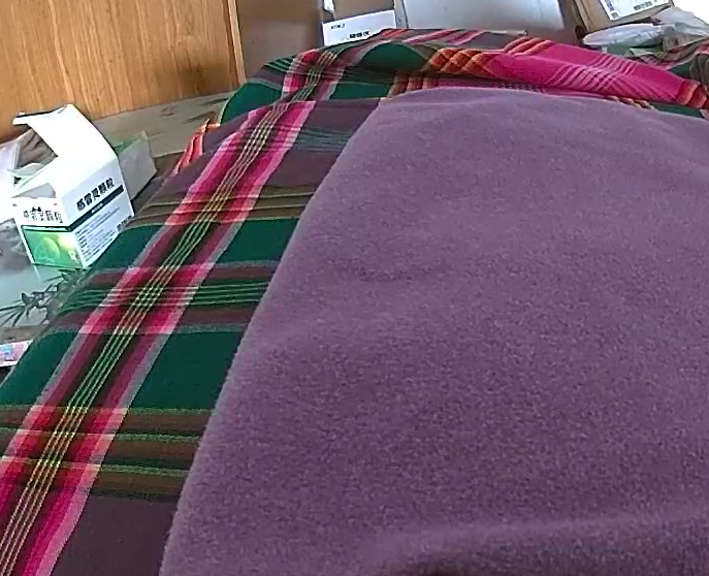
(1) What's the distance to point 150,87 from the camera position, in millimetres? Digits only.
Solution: 939
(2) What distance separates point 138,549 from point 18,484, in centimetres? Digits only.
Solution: 5.4
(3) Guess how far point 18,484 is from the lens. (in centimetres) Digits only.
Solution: 16.4
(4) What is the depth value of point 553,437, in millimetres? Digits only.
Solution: 99
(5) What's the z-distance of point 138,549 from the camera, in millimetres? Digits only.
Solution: 141
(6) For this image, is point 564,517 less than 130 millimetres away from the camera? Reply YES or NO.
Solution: YES
